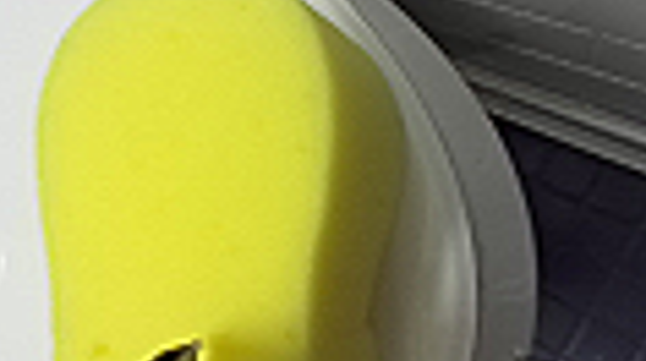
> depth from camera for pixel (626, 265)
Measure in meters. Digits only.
0.533
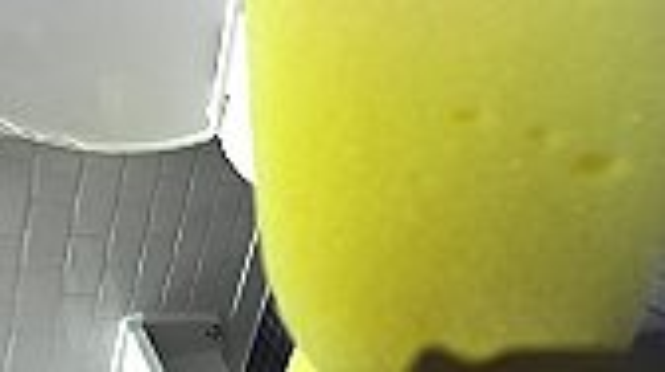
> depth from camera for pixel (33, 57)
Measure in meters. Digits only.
0.452
